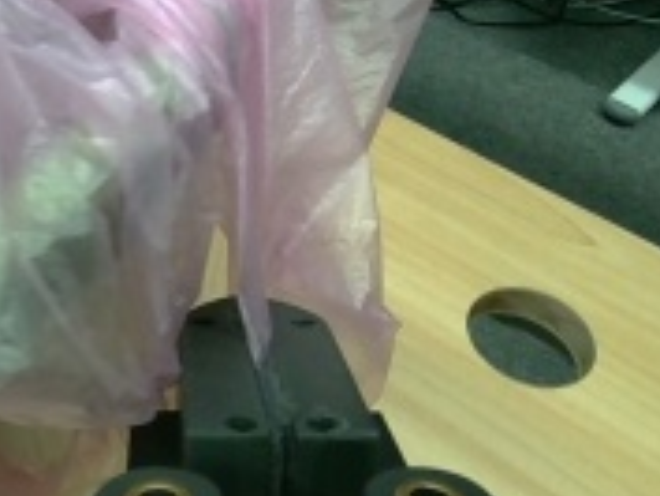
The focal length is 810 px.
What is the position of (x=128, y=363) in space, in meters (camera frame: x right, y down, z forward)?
(-0.024, 0.014, 0.094)

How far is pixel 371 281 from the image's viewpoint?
0.137 m

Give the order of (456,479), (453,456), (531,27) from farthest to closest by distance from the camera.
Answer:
(531,27) > (453,456) > (456,479)

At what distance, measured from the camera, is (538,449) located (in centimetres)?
29.7

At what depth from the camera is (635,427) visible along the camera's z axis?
0.312m

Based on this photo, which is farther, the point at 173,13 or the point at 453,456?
the point at 453,456

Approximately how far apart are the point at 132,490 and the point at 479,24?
176.7 centimetres

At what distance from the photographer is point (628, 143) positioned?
1536 millimetres

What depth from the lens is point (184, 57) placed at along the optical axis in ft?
0.320

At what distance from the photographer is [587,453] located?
0.300 meters

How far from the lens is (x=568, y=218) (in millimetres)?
386

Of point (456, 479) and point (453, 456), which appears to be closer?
point (456, 479)

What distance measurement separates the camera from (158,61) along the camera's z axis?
9.7 cm

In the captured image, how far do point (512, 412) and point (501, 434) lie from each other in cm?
1.1

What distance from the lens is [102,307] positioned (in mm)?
90

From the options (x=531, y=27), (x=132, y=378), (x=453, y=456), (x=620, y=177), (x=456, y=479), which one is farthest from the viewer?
(x=531, y=27)

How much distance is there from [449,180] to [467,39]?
1381mm

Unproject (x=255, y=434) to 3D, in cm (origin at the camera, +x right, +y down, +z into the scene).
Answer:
(-0.7, 1.8, 7.7)

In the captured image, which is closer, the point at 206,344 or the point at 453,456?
the point at 206,344

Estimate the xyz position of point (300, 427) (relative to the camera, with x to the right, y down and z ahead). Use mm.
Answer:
(-3, 17, 79)

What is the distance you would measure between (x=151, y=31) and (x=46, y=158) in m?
0.022

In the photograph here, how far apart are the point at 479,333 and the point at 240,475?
26.9cm

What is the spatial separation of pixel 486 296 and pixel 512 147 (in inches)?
46.44
